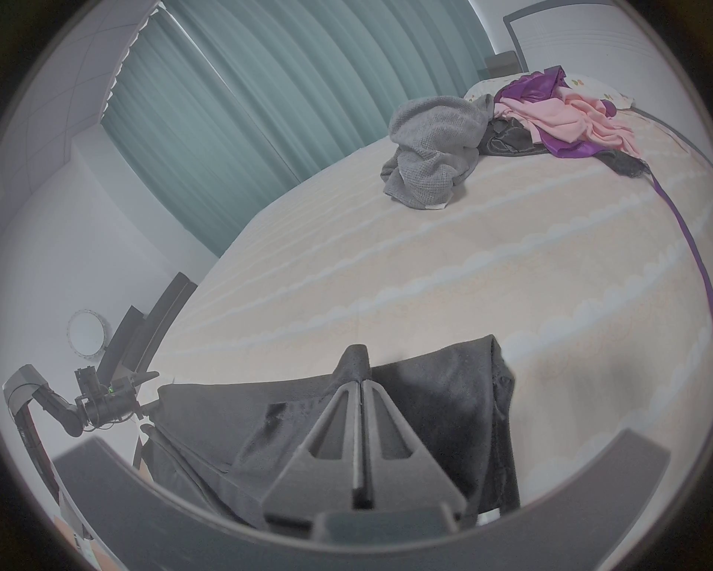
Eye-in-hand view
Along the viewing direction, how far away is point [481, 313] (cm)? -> 11.8 centimetres from the camera.
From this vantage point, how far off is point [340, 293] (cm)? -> About 20.8 centimetres.
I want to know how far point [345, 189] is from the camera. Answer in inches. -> It's roughly 18.4 inches from the lens.
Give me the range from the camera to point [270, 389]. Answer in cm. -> The camera is 16.2 centimetres from point [270, 389].
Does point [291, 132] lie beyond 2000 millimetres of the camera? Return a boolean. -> False
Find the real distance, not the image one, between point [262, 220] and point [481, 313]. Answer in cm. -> Roughly 104.6 centimetres.
